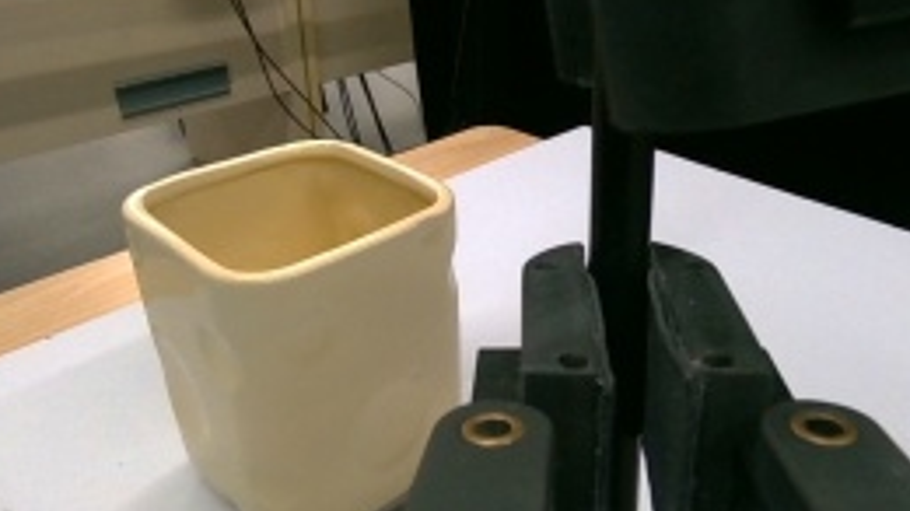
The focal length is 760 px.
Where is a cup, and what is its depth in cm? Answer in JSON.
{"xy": [292, 239], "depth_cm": 28.3}
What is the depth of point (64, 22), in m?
1.217
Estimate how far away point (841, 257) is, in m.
0.437
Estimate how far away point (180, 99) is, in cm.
140.2
